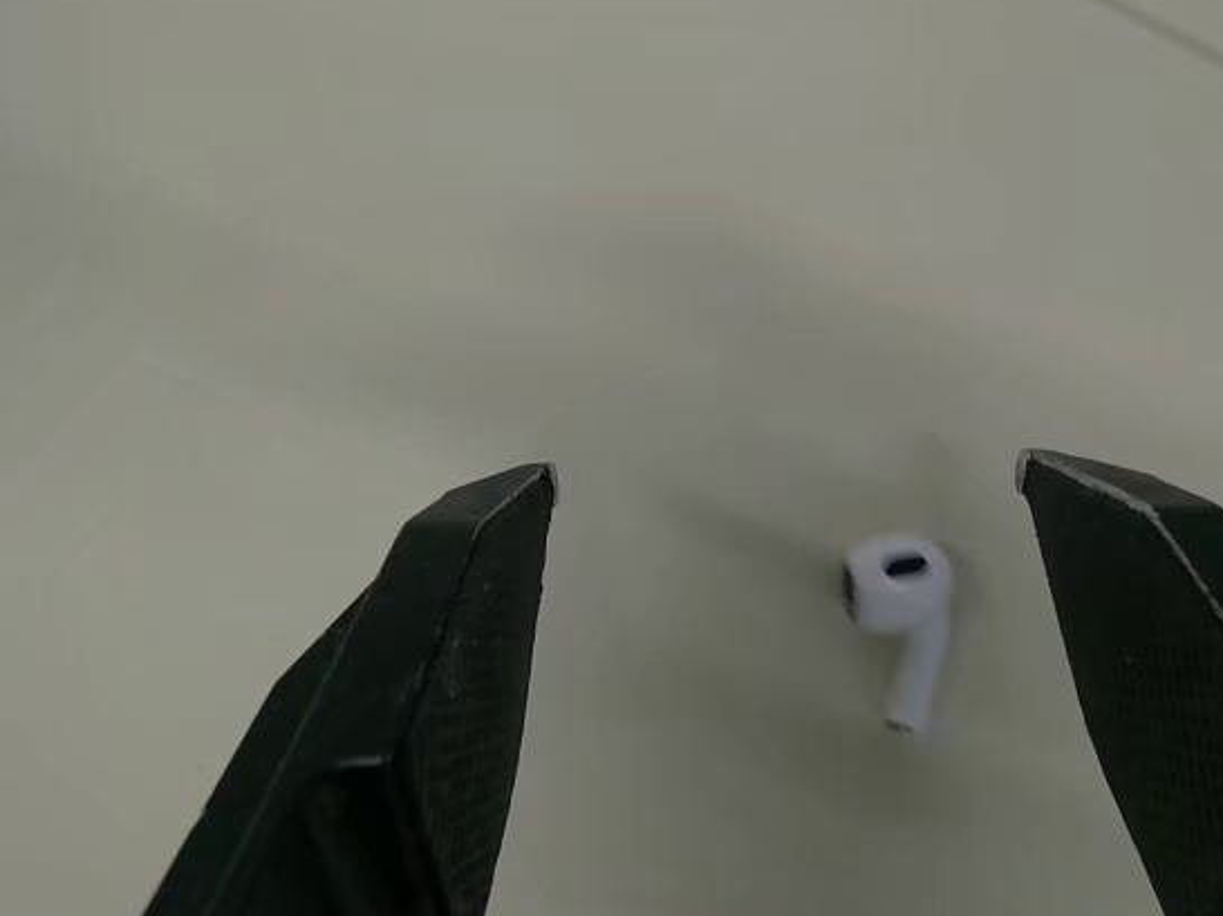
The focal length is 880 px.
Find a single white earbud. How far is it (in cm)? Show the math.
Position in the image: (903, 610)
Endpoints: (897, 536), (897, 731)
Span in the image = 731 - 536 = 195 px
Real span ~ 2.7 cm
Distance = focal length * real span / span in the image = 880 * 2.7 / 195 = 12.2 cm
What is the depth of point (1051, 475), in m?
0.097
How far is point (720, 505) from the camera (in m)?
0.133
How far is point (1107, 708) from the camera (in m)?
0.081
